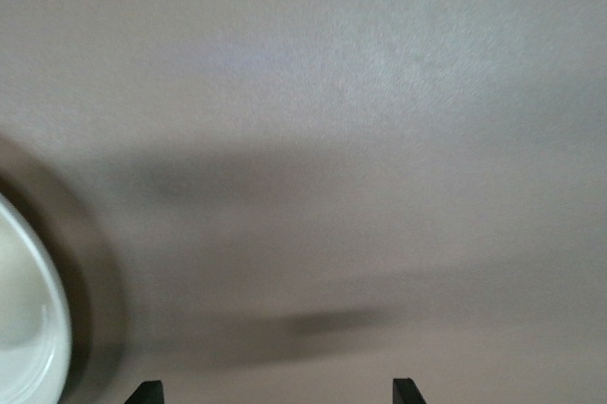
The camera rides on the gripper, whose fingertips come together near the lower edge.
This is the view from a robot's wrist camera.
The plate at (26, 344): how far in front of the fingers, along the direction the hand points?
0.052 m.
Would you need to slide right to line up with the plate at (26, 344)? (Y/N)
N.
